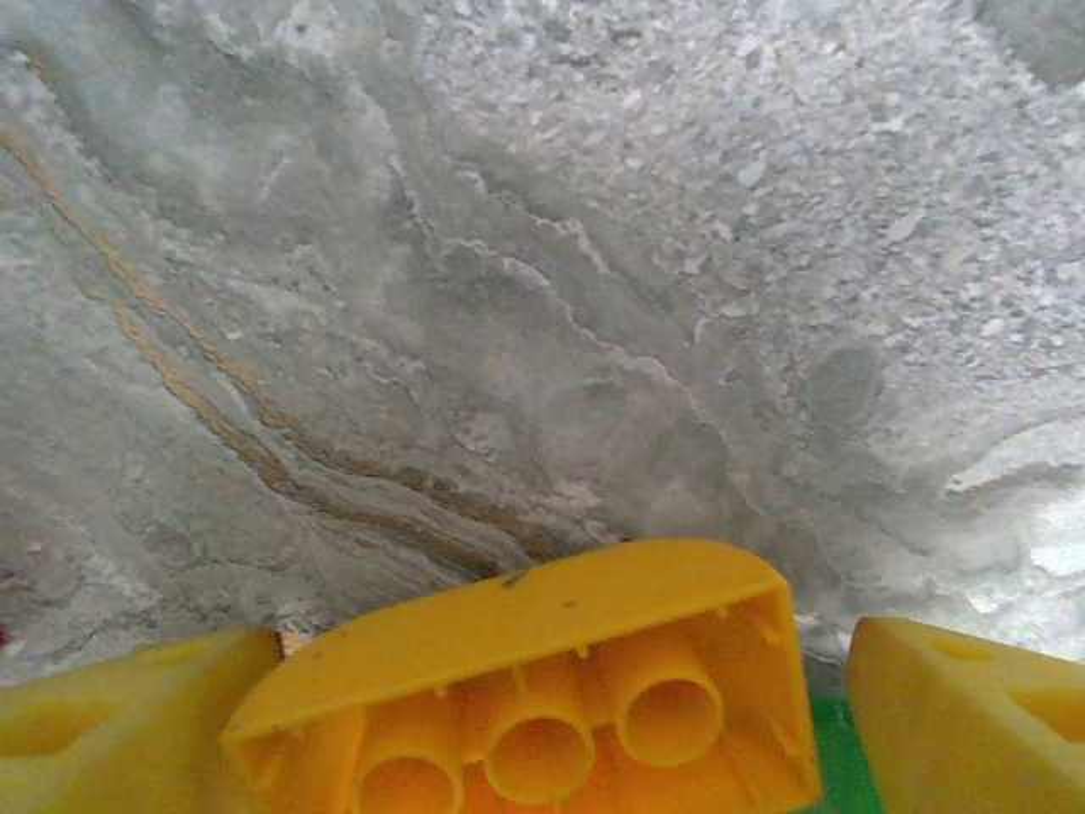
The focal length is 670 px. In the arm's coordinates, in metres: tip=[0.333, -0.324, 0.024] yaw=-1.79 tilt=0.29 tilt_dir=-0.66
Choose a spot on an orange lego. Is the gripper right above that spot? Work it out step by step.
Orange lego: pixel (623, 679)
Spot straight below the gripper: (560, 658)
Error right in the picture ≈ 0.006 m
Error up in the picture ≈ 0.005 m, ignoring height (the point only appears below the landing spot because of the viewpoint)
Picture right, in the arm's axes = (cos(yaw), sin(yaw)) = (cos(-1.79), sin(-1.79)) = (-0.217, -0.976)
Picture up, in the arm's axes = (-sin(yaw), cos(yaw)) = (0.976, -0.217)
Move = error right × picture right + error up × picture up = 0.006 × (-0.217, -0.976) + 0.005 × (0.976, -0.217) = (0.004, -0.007) m
New position = tip + move = (0.333, -0.324) + (0.004, -0.007) = (0.337, -0.331) m
Distance to move = √(0.004² + (-0.007)²) = 0.008 m
Lined up (within 0.02 m)? 0.008 < 0.02, so yes
